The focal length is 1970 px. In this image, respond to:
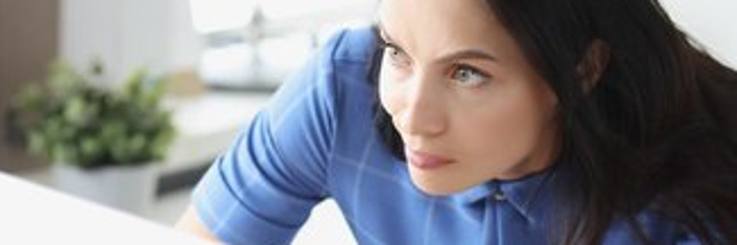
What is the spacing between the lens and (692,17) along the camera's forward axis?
3.04m

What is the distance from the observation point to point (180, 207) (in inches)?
104

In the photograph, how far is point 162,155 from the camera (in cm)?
252

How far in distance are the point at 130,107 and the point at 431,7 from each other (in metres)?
1.45

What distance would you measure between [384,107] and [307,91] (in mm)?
104

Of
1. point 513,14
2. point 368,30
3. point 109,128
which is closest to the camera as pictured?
point 513,14

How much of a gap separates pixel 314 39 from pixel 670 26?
1912 mm

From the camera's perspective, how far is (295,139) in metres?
1.36

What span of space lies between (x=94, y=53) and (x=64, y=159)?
1.02 feet

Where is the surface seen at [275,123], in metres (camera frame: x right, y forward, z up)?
(-0.06, 1.37, 0.00)

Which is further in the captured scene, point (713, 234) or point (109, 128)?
point (109, 128)

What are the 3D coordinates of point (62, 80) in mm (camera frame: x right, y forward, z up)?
(-384, 2471, 53)

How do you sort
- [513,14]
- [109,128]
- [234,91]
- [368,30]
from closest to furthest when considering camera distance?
[513,14], [368,30], [109,128], [234,91]

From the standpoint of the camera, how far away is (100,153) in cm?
247

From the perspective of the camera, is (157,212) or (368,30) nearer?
(368,30)

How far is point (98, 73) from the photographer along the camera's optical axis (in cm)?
258

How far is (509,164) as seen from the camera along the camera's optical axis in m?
1.19

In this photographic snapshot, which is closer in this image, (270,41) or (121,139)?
(121,139)

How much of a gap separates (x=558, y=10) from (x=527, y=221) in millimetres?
268

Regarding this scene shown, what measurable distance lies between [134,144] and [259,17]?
0.57 metres

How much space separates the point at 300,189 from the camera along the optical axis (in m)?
1.39

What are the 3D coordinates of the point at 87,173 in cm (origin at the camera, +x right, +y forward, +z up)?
(-35, 246, -6)

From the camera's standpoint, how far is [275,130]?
53.8 inches
